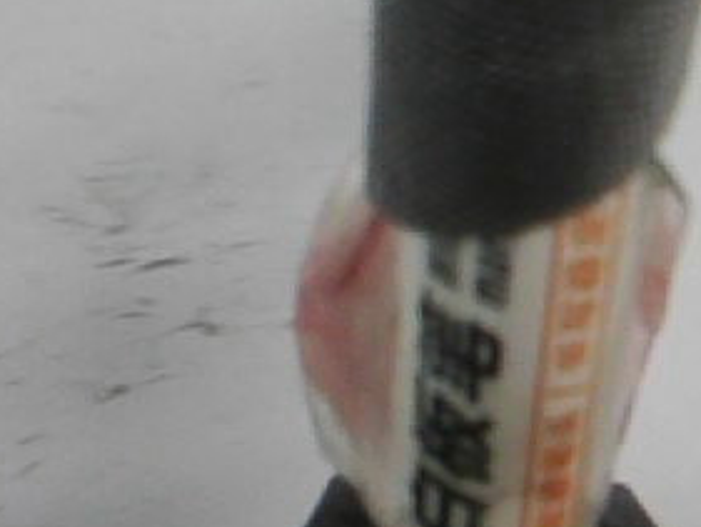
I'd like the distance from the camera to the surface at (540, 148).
Depth: 0.076 m.
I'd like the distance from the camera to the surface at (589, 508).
Depth: 0.097 m.
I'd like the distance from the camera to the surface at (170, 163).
Depth: 0.212 m.
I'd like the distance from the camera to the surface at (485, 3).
Depth: 0.073 m.
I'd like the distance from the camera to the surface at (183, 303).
Depth: 0.232 m.
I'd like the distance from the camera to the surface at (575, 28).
Depth: 0.073 m.
